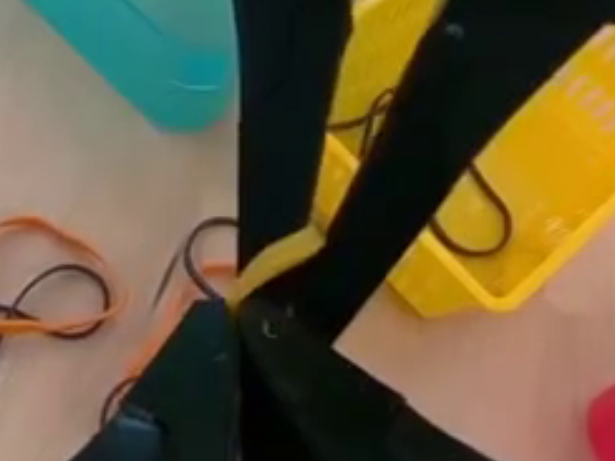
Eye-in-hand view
Find the depth of the spot at <114, 444>. Use cm.
Answer: 6.6
Find the depth of the spot at <129, 76>. Use cm.
Answer: 31.5
Find the depth of the spot at <190, 1>. Use cm.
Answer: 36.2
Find the depth of the spot at <586, 366>. Use cm.
Answer: 34.2
Find the depth of the spot at <41, 114>. Use cm.
Answer: 31.8
Find the depth of the spot at <132, 182>. Use cm.
Answer: 31.7
